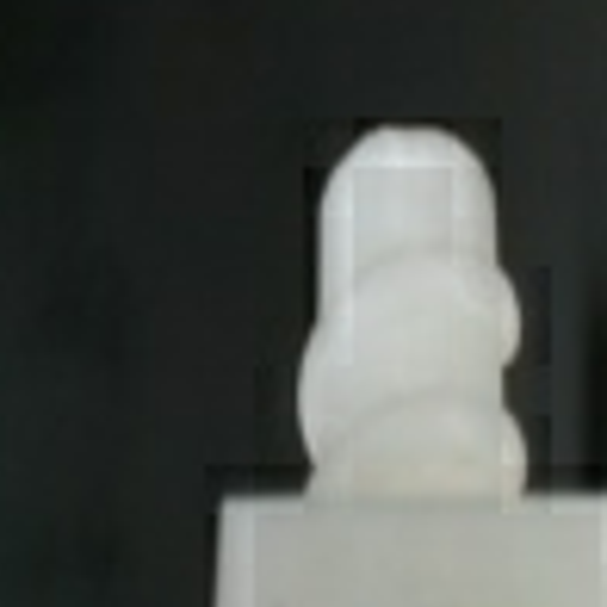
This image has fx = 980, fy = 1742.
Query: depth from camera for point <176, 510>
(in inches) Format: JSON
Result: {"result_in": 7.7}
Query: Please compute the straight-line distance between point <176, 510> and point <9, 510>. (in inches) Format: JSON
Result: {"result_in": 1.3}
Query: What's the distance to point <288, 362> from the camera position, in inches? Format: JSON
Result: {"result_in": 7.8}
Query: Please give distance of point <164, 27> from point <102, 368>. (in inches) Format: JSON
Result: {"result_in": 1.7}
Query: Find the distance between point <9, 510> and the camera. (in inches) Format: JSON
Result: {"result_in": 7.7}
